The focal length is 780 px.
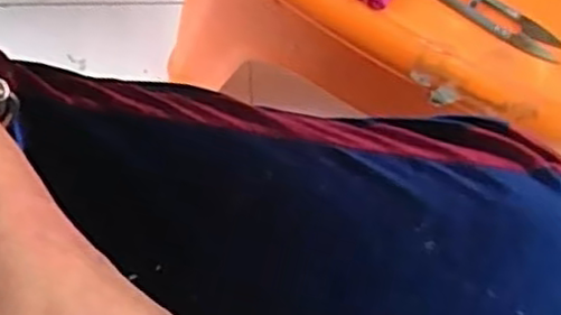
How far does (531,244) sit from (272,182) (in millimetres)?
113

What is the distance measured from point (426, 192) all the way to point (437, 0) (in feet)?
0.676

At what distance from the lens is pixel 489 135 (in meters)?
0.383

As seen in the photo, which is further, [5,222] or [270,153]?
[270,153]

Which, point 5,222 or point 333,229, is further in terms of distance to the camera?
point 333,229

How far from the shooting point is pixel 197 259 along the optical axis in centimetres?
35.3

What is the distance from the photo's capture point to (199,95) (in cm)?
39.1

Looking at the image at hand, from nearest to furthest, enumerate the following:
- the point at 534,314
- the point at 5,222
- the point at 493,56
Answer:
the point at 5,222, the point at 534,314, the point at 493,56

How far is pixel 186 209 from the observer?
35.3cm

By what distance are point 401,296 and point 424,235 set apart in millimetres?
28

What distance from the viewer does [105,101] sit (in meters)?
0.372

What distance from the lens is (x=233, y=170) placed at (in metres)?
0.353

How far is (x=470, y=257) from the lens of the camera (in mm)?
339

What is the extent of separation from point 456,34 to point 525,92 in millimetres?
57

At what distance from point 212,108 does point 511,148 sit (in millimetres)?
143

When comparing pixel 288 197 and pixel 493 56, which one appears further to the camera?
pixel 493 56

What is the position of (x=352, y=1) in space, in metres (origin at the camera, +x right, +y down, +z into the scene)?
(0.046, -0.101, 0.502)

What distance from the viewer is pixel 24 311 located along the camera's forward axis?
0.269m

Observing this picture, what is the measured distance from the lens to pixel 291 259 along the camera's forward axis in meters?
0.350

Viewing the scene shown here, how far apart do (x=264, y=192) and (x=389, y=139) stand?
0.068 m

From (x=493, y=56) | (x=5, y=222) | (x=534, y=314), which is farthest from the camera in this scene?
(x=493, y=56)

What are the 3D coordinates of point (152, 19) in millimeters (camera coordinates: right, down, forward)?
(-139, -150, 841)

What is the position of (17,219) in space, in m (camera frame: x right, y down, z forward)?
(-0.094, 0.022, 0.280)
